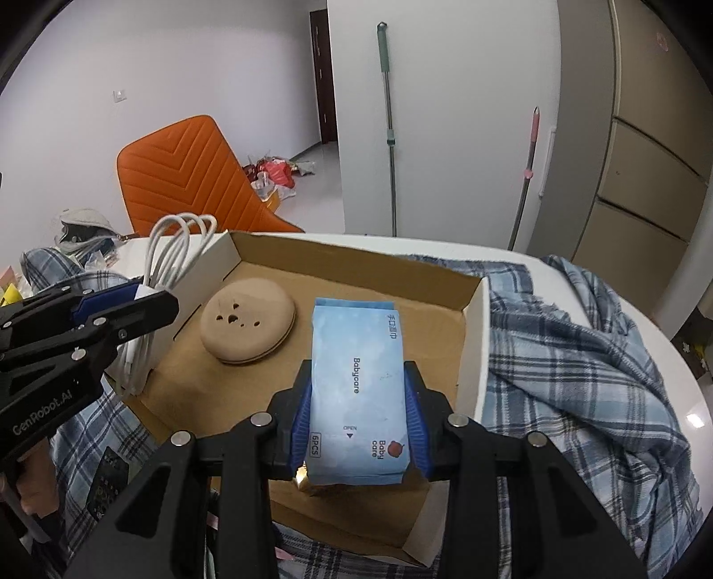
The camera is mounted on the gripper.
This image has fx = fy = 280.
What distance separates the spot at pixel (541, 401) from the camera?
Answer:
15.1 cm
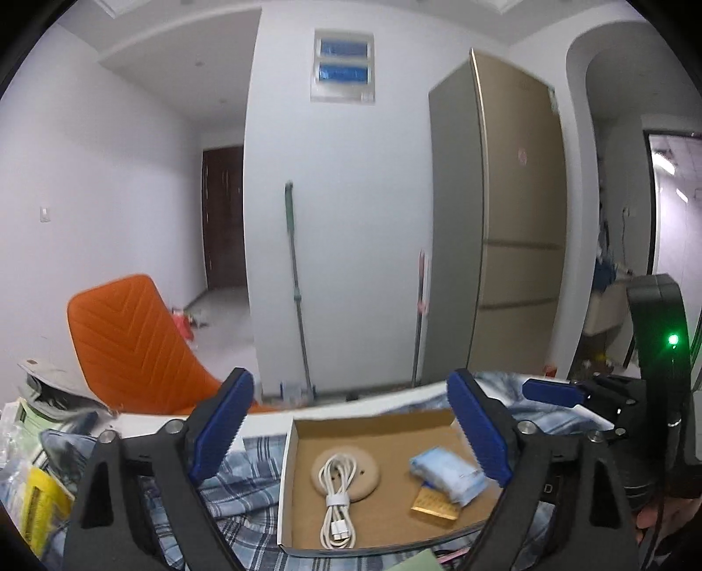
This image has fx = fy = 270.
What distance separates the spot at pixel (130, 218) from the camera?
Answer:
169.1 cm
